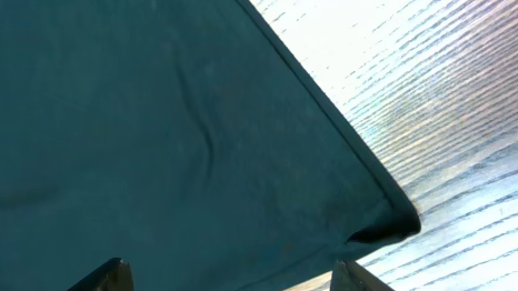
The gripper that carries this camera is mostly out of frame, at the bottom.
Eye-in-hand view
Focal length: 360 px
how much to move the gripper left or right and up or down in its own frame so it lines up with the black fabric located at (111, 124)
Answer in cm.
It's 10.6 cm left and 4.4 cm down in the gripper's frame.
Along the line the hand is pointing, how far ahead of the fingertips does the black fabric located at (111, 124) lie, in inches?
8.9 in.
